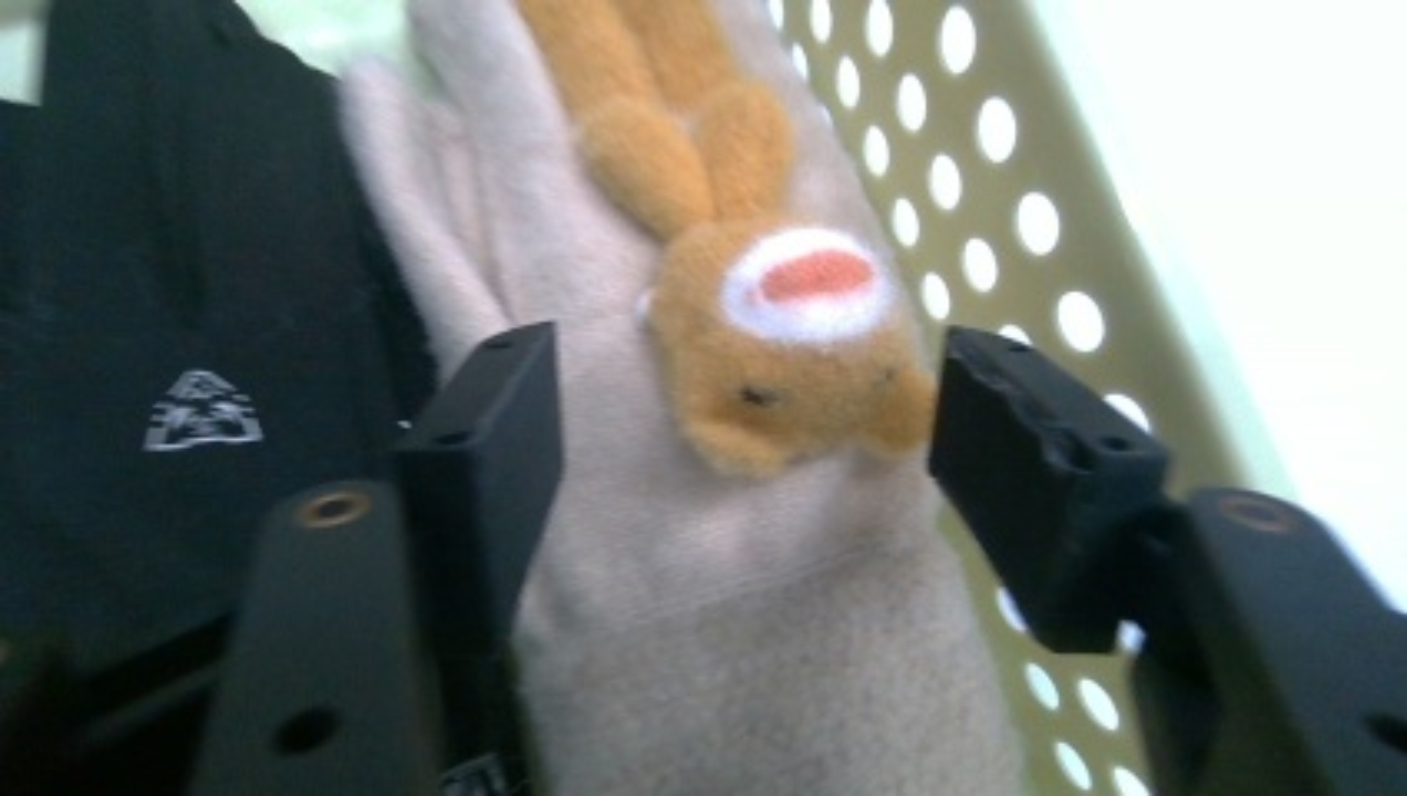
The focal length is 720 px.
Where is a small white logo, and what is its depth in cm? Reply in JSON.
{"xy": [204, 406], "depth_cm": 11.7}
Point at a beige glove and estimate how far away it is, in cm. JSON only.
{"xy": [698, 548], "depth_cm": 11.5}
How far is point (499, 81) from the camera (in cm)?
13.5
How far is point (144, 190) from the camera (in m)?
0.123
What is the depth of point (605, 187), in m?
0.126
